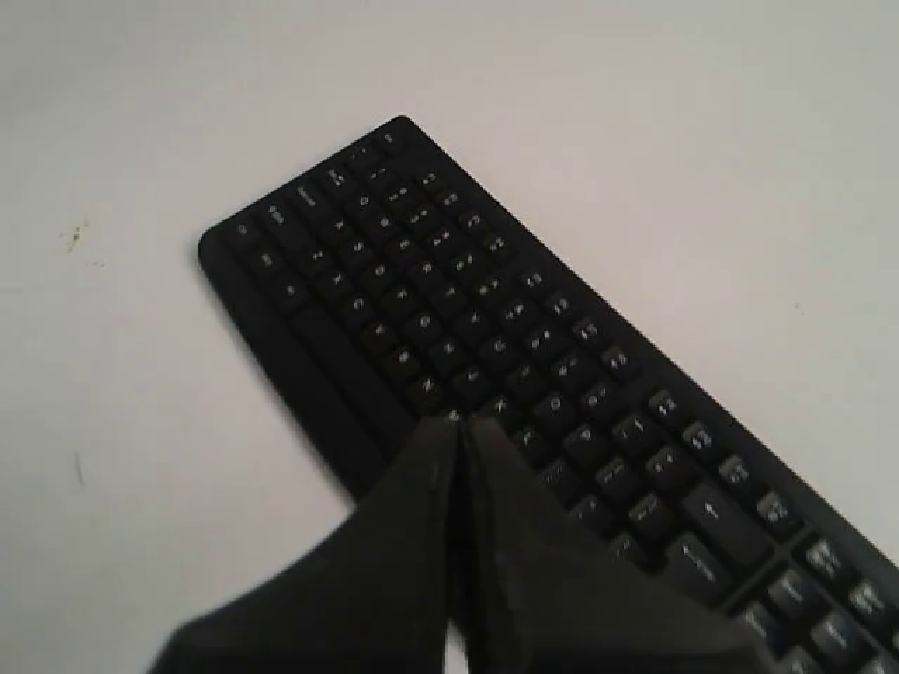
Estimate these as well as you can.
Which way is the keyboard @ <391, 298> from the gripper, left or right? Answer: left
How much more must the gripper move forward for its fingers to be level with the keyboard @ <391, 298>? Answer: 215 mm
